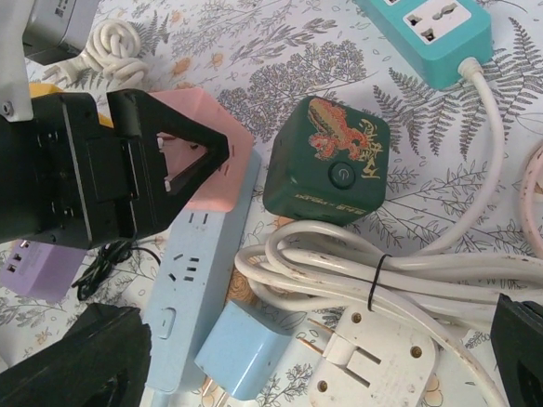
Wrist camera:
Does the teal power strip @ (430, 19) appear somewhere other than right of the photo's centre?
(A) yes (B) no
B
In image terms, which way, right or left, should the gripper shift to go from the dark green cube socket over to the teal power strip?
(A) left (B) right
B
